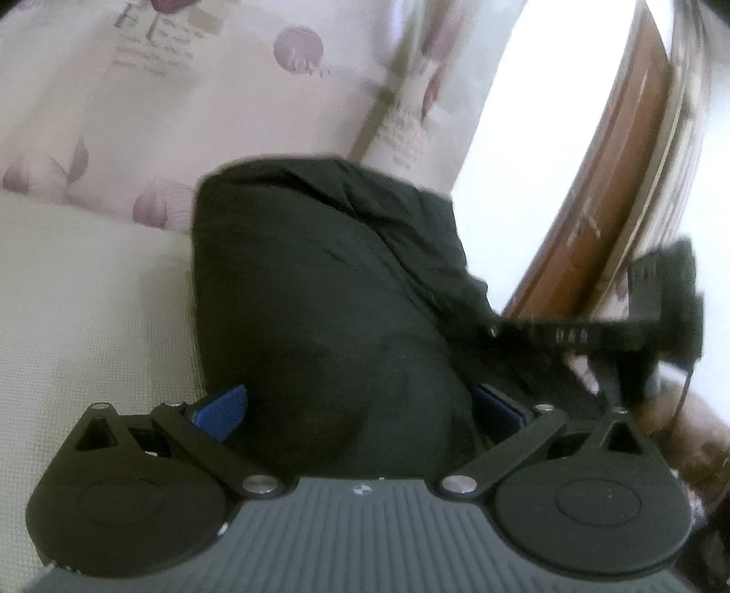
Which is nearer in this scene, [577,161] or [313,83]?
[313,83]

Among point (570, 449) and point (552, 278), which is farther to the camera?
point (552, 278)

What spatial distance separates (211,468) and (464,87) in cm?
68.0

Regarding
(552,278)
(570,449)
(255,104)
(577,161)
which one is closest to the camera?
(570,449)

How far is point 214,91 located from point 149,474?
0.495 metres

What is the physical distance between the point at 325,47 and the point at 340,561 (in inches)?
22.41

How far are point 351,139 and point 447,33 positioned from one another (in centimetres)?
25.4

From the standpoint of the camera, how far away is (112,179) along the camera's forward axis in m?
0.366

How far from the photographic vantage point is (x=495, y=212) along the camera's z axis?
0.754m

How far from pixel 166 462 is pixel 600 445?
104 millimetres

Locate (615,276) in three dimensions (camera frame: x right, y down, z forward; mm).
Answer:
(965, -119, 1033)

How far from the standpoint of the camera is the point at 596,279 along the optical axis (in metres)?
1.112

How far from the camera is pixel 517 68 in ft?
1.881

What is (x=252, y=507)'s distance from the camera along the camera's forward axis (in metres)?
0.052

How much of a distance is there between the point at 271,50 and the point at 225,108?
111mm

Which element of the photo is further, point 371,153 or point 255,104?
point 371,153

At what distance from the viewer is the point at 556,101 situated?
0.672 metres

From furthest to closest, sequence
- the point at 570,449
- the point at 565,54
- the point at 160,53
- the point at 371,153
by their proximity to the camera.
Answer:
the point at 565,54 → the point at 371,153 → the point at 160,53 → the point at 570,449

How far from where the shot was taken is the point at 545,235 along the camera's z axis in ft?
2.912

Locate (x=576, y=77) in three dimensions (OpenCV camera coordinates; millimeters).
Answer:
(619, -671, 664)

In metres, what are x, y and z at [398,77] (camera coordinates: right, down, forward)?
(0.058, -0.390, 0.476)

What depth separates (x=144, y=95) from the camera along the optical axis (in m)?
0.316

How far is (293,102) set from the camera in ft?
1.437
